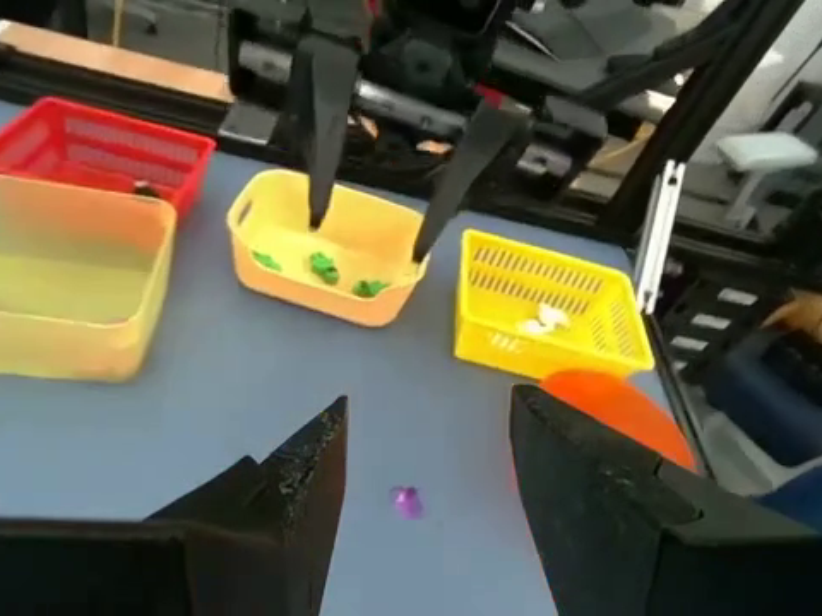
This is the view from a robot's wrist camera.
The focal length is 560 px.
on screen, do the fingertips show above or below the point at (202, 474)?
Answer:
In the shot, the fingertips are above the point at (202, 474).
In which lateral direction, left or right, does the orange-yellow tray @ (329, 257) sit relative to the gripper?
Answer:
Left, that's it.
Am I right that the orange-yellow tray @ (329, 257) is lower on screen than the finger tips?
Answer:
No.
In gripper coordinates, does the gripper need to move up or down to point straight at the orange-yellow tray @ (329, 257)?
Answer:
Shift down.
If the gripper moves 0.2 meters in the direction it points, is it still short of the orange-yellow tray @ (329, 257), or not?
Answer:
Yes
